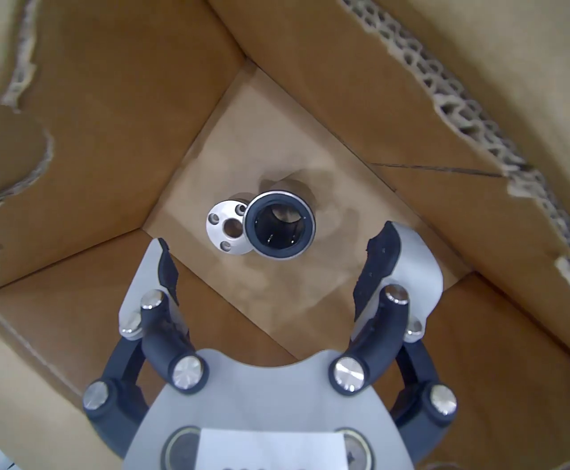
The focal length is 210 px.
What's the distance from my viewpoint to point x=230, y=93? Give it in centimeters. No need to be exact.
Close to 19 centimeters.
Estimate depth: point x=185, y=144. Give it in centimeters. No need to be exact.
I'd say 20 centimeters.
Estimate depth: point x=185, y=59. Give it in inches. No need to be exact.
5 inches or so.
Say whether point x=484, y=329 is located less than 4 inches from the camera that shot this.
nope
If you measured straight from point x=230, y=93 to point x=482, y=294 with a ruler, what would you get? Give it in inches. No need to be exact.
Roughly 11 inches in a straight line.
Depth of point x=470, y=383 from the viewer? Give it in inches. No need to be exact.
5 inches.
